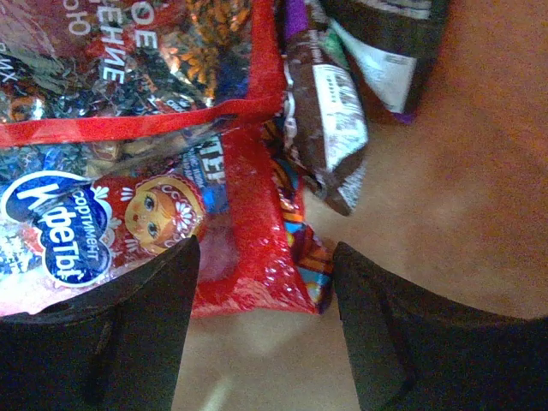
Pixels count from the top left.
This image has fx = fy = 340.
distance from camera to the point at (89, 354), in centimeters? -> Approx. 6.2 cm.
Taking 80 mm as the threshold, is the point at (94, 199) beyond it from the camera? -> Yes.
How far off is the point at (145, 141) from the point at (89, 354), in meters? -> Approx. 0.085 m.
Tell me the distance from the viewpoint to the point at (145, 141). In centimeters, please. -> Approx. 12.8 cm.
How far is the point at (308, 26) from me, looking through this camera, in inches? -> Approx. 5.0 in.
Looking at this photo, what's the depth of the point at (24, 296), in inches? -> Approx. 5.7 in.
